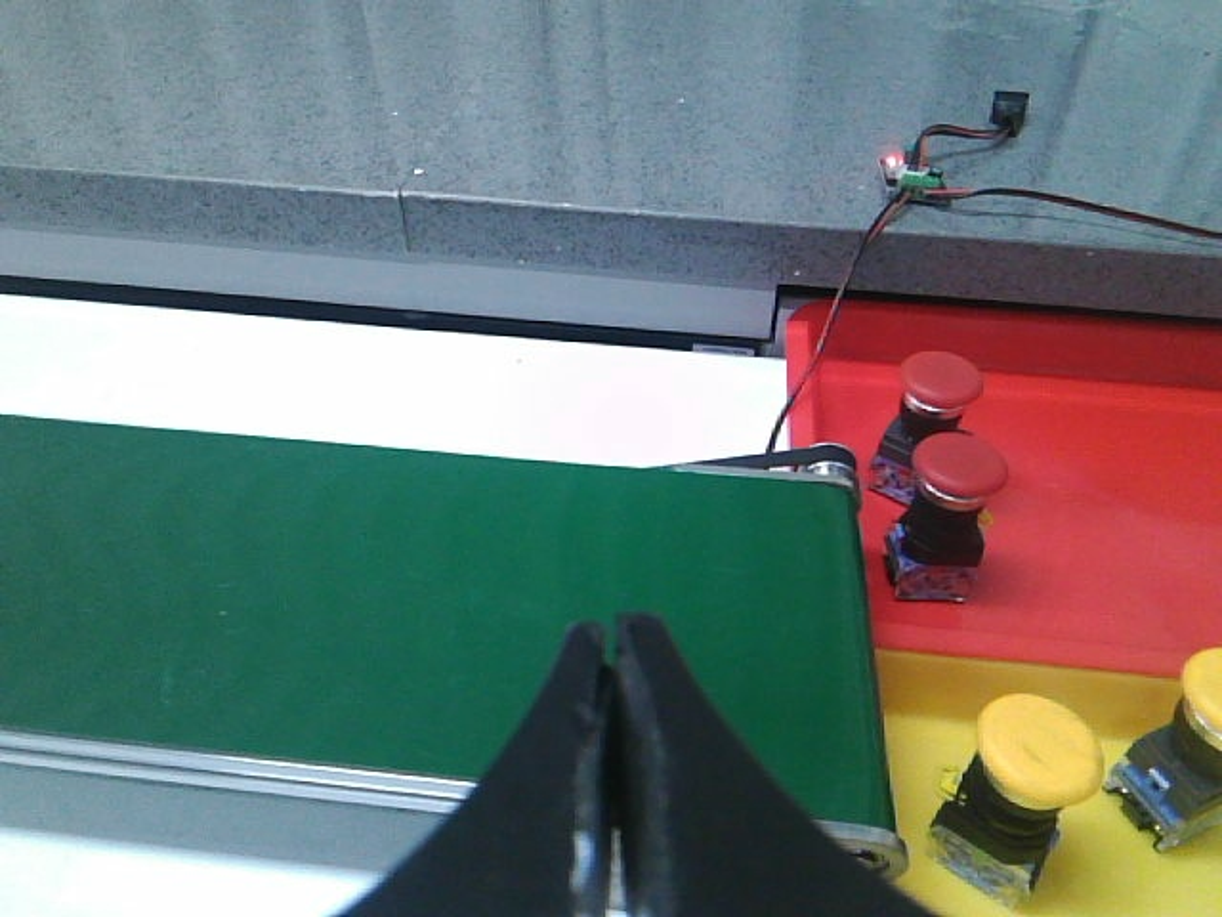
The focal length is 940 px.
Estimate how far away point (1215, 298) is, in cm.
51.0
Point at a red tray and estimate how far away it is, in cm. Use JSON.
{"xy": [1100, 405], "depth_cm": 54.5}
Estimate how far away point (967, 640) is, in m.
0.384
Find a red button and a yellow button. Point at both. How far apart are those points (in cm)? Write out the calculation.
Red button: pixel (940, 377), depth: about 44.1 cm
Yellow button: pixel (1041, 755), depth: about 29.6 cm
Offset across the image: about 12.9 cm
Depth offset = 44.1 - 29.6 = 14.5 cm
Straight-line distance = sqrt(offset across the image^2 + depth offset^2) = sqrt(12.9^2 + 14.5^2) = 19.4 cm
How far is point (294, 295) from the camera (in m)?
0.609
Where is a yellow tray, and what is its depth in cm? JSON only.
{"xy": [1104, 868], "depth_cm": 34.8}
